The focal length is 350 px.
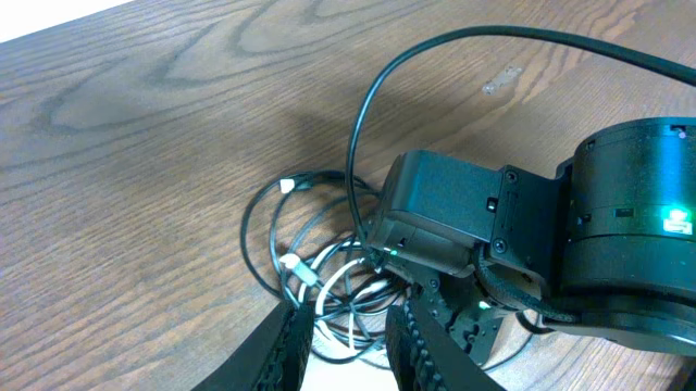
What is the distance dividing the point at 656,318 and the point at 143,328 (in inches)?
13.87

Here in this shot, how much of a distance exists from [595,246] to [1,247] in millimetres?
429

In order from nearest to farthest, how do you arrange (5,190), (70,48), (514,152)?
(5,190)
(70,48)
(514,152)

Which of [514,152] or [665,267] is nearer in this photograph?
[665,267]

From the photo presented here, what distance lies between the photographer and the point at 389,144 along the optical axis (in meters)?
0.42

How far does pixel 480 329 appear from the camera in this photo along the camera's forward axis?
26.2 cm

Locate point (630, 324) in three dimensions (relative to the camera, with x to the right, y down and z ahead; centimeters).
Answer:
(9.6, 4.4, 12.1)

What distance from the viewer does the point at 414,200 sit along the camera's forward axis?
0.17 m

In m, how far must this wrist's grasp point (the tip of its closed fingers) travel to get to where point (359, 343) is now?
0.28

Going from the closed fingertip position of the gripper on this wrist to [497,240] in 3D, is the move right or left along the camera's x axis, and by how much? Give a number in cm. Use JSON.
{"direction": "right", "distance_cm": 7.0}

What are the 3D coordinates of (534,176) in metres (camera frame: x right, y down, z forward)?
(0.093, -0.010, 0.179)

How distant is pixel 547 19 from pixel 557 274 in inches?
21.39

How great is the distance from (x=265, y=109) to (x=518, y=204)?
0.993 feet

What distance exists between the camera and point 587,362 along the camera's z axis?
0.40 meters

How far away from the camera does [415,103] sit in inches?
17.56

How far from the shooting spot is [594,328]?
132mm

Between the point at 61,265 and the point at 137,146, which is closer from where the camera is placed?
the point at 61,265

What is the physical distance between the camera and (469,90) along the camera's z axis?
472 mm

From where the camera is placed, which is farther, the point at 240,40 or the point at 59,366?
the point at 240,40

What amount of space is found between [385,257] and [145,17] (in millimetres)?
388

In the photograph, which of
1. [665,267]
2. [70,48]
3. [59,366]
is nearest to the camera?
[665,267]

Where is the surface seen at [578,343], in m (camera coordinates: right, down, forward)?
(0.263, 0.171, 0.405)

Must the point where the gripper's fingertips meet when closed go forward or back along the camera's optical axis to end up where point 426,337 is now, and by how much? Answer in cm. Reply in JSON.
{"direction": "back", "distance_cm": 2.4}

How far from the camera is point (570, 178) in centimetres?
17.7

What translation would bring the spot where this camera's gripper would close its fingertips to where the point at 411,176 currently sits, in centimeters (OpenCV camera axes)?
(3.0, -4.3, 7.6)

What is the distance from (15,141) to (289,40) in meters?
0.29

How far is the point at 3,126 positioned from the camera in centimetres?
32.9
